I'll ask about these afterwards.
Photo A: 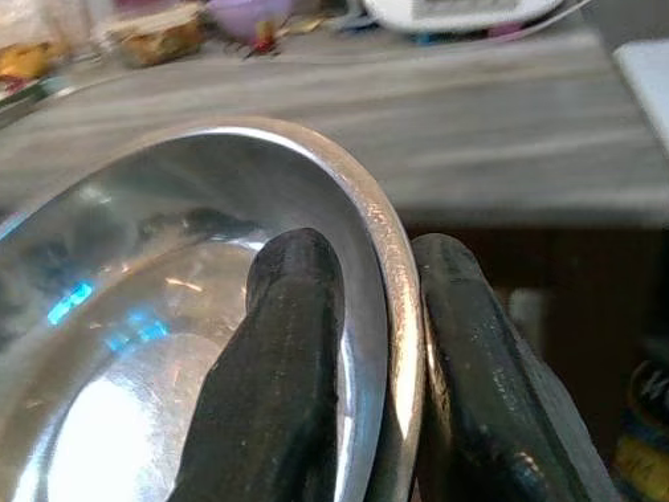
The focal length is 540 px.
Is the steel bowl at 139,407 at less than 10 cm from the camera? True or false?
false
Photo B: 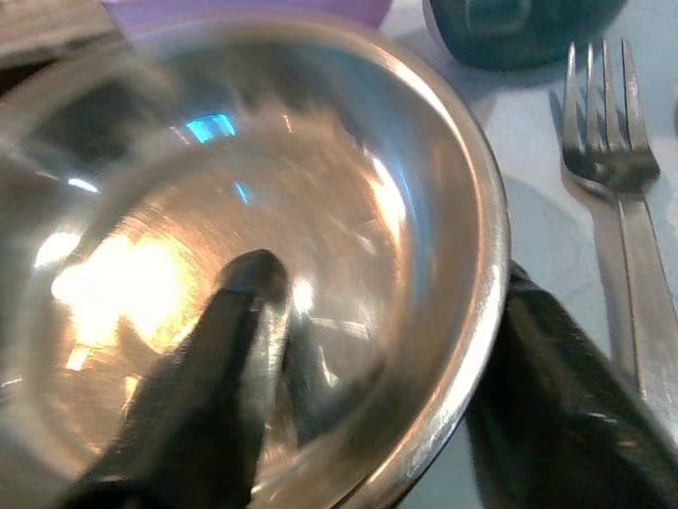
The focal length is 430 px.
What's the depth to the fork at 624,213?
Roughly 10.9 cm from the viewpoint.
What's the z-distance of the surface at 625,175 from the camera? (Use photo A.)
Around 31.2 cm.
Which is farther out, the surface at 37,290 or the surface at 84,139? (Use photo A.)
The surface at 84,139, it's more distant.
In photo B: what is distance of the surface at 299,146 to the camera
That's 14.3 cm.
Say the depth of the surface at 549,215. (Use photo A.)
I'd estimate 30.1 cm.
